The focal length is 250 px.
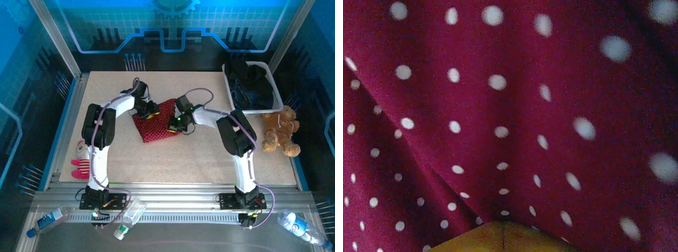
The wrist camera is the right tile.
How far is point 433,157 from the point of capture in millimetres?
80

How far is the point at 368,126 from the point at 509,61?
7.6 cm

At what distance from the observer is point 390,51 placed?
6.8cm

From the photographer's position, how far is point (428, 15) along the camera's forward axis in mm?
65

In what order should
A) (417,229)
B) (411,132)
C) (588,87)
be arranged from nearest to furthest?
(588,87) → (411,132) → (417,229)

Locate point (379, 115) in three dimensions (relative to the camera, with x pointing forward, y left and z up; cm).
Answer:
(11.0, 5.8, 0.5)

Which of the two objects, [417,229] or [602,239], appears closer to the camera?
[602,239]

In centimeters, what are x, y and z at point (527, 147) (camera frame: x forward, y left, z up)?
(7.0, -0.5, -0.6)

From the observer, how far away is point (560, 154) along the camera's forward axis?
6.4 centimetres

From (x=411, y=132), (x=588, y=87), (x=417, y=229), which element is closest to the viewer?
(x=588, y=87)

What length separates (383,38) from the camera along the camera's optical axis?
0.067 m

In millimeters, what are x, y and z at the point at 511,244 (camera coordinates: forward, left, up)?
(71, 0, -34)

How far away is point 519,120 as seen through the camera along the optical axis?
0.068 metres

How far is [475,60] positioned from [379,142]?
6.8cm

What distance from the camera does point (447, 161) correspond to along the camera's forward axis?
3.15 inches

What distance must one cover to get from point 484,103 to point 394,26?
3.0 cm

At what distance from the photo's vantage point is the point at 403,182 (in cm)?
10.5

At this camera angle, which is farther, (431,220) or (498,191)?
(431,220)

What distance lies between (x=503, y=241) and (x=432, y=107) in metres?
0.045

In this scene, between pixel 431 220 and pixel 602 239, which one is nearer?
pixel 602 239

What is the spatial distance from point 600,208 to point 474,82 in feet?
0.147

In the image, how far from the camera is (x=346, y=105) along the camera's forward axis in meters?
0.106
